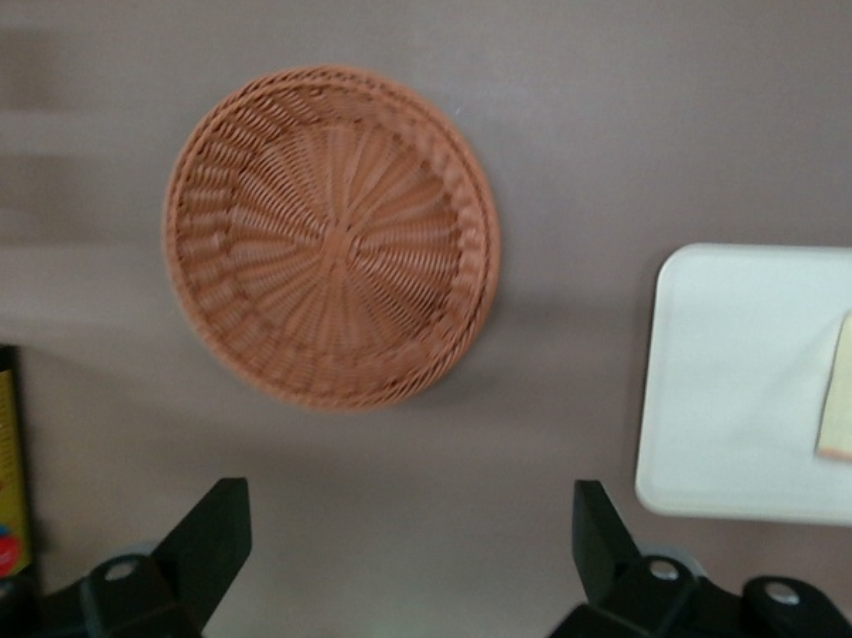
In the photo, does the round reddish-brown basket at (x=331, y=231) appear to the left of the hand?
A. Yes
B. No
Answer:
A.
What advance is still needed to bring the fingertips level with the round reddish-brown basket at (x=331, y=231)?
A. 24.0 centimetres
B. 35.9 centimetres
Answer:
B.
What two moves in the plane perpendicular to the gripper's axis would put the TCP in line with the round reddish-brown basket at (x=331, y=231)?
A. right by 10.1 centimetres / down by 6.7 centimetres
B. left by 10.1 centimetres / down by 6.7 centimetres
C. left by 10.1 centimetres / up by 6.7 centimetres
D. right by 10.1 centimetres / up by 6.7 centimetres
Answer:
C.
